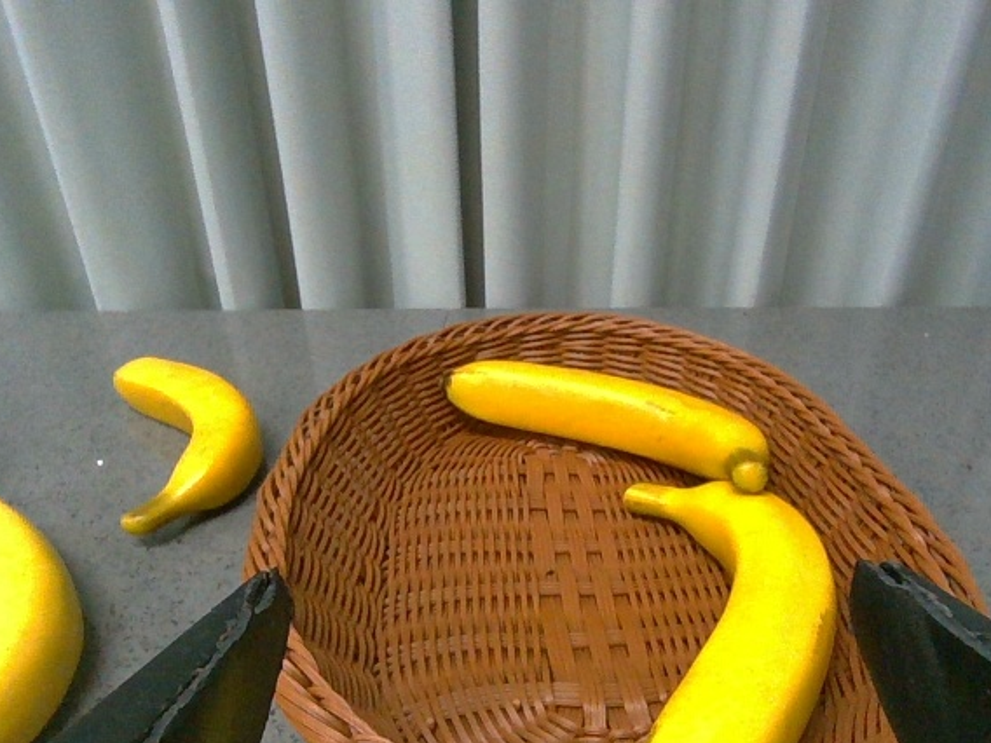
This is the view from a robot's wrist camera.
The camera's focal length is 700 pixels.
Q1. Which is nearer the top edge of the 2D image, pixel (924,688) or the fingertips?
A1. the fingertips

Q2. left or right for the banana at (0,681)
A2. left

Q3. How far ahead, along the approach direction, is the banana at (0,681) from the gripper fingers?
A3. 8.4 centimetres

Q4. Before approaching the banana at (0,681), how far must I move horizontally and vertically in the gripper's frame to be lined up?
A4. 17.7 centimetres left / 12.4 centimetres down

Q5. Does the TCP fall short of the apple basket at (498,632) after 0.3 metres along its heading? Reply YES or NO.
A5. NO

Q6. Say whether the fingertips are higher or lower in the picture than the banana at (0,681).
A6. higher

